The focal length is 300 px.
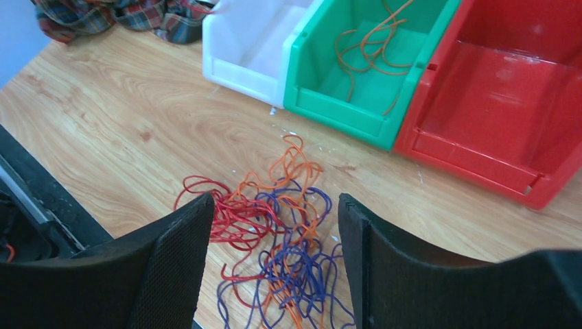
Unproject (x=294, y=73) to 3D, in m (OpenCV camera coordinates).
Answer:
(0.006, -0.088, 0.292)

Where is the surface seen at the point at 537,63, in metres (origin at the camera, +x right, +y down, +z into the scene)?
(0.254, -0.102, 0.298)

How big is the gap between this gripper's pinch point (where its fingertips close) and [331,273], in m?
0.147

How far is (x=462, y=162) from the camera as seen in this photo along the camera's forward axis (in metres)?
0.242

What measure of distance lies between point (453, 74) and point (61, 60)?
604 mm

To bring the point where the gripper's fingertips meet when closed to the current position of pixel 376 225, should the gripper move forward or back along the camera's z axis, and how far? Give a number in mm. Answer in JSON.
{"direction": "back", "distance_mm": 50}

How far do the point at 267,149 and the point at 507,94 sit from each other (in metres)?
0.253

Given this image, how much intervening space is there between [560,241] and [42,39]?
2.629 ft

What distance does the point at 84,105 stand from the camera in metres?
0.442

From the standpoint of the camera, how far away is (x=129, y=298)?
6.9 cm

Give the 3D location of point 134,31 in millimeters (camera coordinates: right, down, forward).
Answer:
(-256, -220, 487)

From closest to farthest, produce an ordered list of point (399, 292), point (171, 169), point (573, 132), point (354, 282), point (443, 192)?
point (399, 292) → point (354, 282) → point (573, 132) → point (443, 192) → point (171, 169)

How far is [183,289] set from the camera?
0.104 meters

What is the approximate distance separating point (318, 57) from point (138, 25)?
33.0 cm

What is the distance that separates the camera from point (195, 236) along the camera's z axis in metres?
0.116

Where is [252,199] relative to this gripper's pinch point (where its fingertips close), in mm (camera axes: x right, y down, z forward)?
(-32, 19, 163)

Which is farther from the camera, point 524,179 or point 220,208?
point 220,208

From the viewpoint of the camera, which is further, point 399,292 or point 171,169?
point 171,169

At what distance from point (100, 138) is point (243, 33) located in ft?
0.797

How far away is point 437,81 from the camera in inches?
10.21

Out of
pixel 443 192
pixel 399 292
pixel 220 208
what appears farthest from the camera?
pixel 220 208

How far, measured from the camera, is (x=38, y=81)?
0.493 meters

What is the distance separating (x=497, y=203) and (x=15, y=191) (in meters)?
0.576

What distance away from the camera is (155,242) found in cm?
8.4

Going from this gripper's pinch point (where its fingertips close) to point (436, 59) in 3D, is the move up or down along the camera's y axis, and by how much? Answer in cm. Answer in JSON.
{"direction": "up", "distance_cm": 10.3}

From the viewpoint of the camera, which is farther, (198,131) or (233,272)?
(198,131)

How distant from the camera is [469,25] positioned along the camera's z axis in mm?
307
